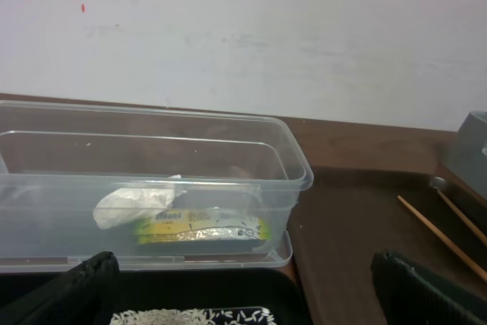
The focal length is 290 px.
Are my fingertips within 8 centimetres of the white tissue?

No

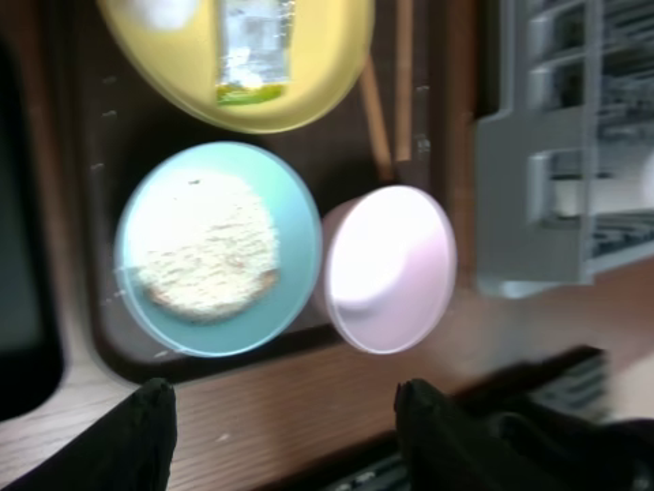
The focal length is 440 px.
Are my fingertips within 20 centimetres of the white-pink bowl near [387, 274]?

No

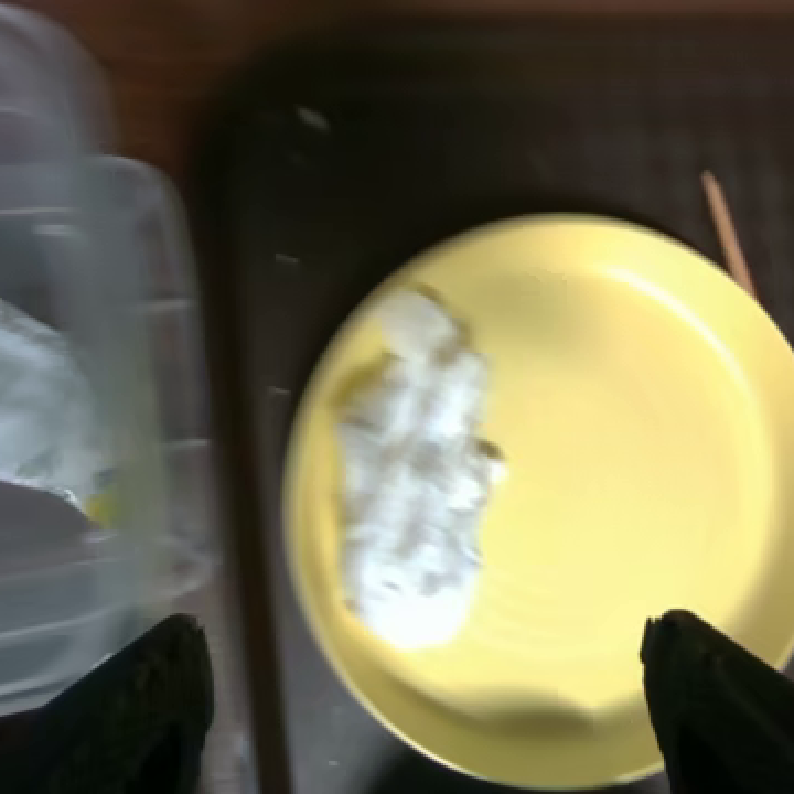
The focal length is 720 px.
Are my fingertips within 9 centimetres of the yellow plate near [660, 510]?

No

